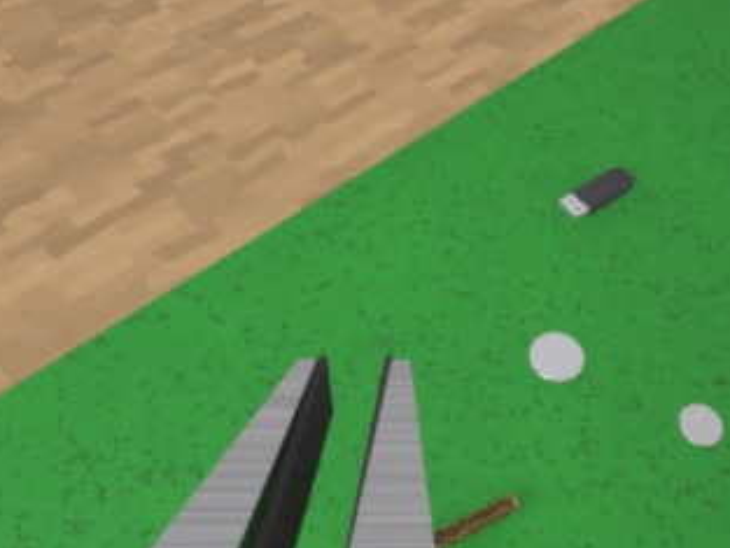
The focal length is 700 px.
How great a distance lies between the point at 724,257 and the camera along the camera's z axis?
338 mm

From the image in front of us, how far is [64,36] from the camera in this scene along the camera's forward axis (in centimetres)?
188.8

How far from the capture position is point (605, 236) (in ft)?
1.16

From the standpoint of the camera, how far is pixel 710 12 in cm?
46.7

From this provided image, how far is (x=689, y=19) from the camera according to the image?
0.46 metres

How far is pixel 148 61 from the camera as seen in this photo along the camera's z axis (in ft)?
5.96

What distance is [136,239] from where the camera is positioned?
58.54 inches

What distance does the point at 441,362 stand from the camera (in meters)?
0.32
